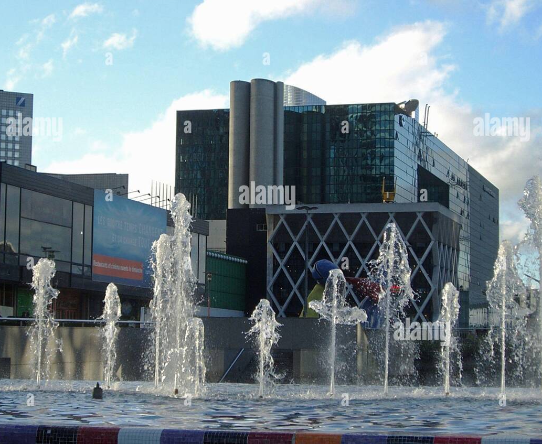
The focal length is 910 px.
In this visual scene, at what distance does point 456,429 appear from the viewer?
12.0 metres

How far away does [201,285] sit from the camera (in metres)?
62.5

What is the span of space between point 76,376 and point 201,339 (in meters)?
4.89

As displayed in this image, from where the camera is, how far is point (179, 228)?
25.6 m

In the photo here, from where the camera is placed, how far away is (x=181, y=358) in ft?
80.8

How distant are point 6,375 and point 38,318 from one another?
4.33 meters

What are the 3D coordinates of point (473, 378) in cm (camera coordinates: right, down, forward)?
(791, 613, 3558)

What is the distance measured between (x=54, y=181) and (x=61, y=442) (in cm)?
3642

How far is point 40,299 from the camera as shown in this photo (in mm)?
34030

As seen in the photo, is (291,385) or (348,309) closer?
(291,385)

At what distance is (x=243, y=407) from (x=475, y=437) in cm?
856

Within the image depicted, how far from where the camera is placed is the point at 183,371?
24.3 meters

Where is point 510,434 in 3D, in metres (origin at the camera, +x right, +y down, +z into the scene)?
(2.95, 2.63, 11.24)

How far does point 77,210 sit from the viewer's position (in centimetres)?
4549

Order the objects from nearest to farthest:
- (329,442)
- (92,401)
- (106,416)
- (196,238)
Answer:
1. (329,442)
2. (106,416)
3. (92,401)
4. (196,238)

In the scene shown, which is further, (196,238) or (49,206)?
(196,238)

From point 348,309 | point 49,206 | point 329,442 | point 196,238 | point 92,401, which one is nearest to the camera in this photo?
point 329,442

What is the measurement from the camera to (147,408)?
50.1ft

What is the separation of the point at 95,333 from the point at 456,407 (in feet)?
51.5

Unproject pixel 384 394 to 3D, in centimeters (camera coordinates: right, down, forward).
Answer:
(259, 395, 2078)

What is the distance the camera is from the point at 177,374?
24200 mm

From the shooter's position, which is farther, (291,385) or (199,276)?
(199,276)

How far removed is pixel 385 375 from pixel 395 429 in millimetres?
14011
